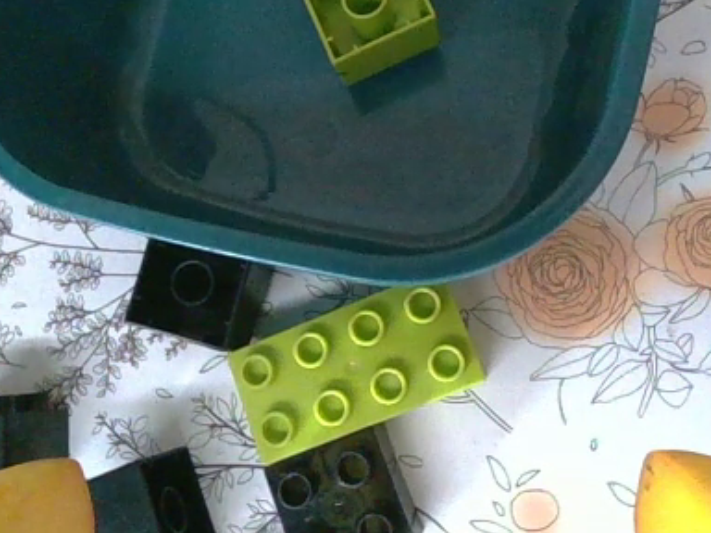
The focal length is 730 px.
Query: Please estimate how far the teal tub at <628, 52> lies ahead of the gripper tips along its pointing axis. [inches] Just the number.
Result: 3.0
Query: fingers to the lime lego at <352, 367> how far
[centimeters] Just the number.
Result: 9.9
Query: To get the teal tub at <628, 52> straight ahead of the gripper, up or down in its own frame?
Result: up
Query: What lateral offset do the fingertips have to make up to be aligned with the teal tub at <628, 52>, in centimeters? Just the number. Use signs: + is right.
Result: +5.5
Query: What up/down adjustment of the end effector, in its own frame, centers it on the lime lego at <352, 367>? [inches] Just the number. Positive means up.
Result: -1.8
